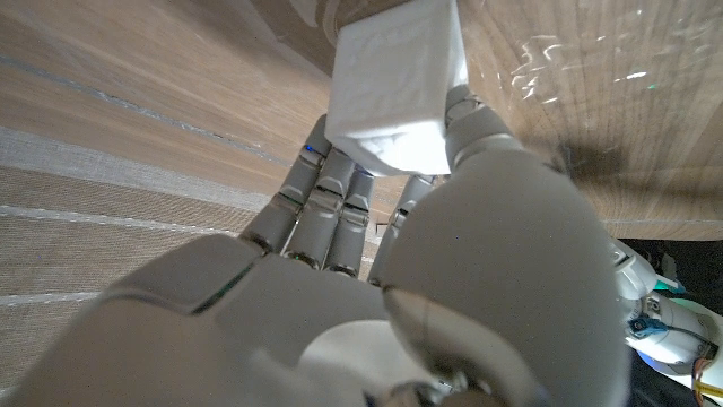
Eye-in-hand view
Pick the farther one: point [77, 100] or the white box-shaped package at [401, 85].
Point [77, 100]
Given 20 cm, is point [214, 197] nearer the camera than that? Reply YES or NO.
NO
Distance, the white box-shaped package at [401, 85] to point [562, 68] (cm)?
9 cm
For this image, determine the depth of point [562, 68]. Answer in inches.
5 in
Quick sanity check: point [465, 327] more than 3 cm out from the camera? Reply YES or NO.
YES
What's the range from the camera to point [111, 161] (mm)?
399 mm
